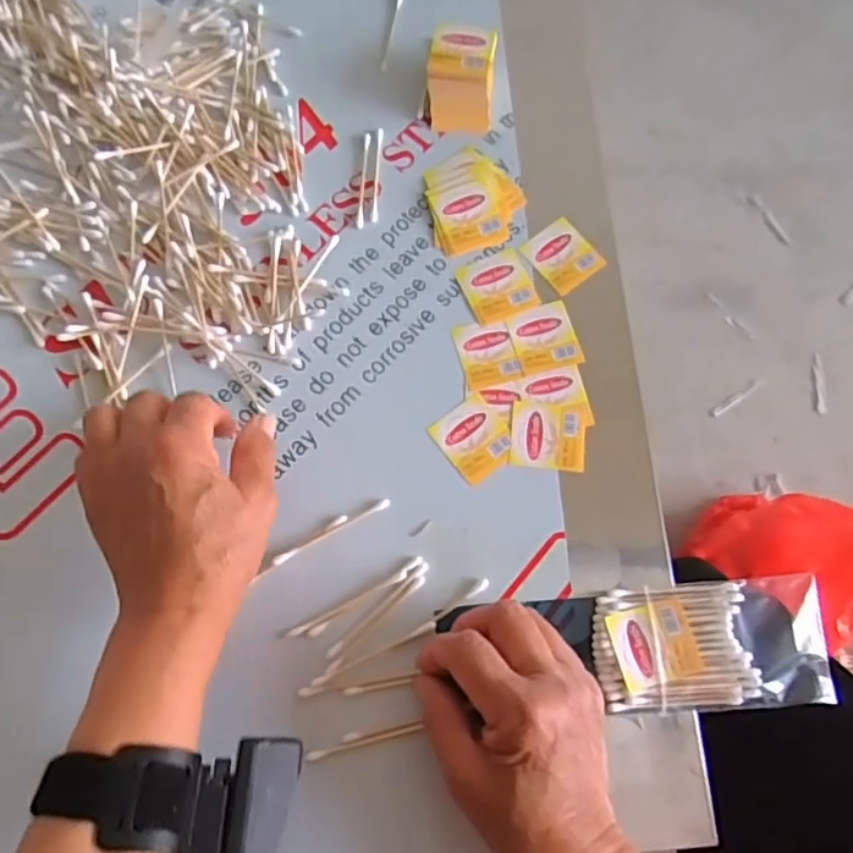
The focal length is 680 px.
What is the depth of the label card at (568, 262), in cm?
44.0
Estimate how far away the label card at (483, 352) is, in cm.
41.6
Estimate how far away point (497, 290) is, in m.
0.427
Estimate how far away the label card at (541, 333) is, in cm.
42.1
